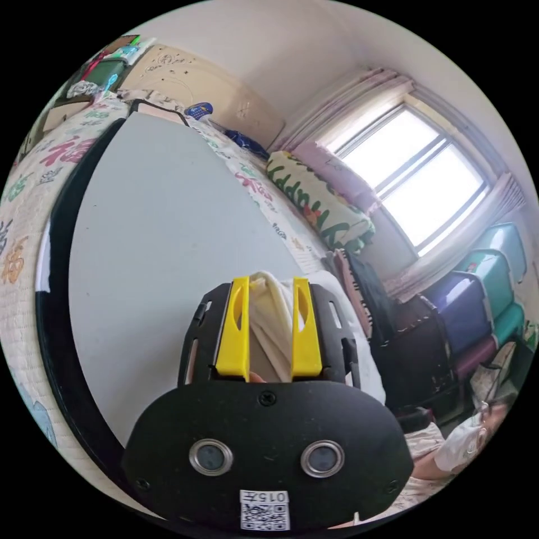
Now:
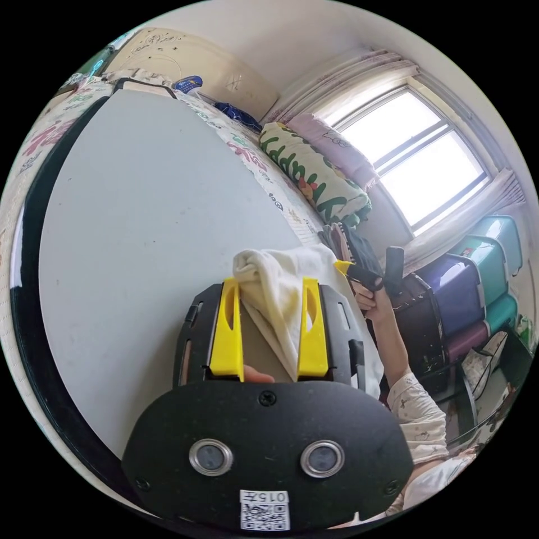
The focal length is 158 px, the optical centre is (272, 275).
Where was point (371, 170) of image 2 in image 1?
[373, 195]
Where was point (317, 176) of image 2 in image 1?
[320, 203]
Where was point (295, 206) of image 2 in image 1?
[299, 234]
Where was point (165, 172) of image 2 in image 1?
[179, 205]
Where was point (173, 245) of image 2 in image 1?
[186, 273]
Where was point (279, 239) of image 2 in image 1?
[280, 267]
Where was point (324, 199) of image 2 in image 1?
[328, 225]
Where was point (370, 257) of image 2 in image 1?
[372, 281]
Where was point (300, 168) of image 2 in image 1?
[304, 195]
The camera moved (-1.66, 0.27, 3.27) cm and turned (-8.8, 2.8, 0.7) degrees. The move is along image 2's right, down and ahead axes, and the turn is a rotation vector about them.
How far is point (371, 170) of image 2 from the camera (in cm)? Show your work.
Same point in image 1: (373, 195)
Lens distortion: too large to triangulate
Depth by eye ~ 92.0 cm
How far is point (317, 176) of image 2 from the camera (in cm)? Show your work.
Same point in image 1: (320, 203)
Lens distortion: too large to triangulate
Depth by eye ~ 98.2 cm
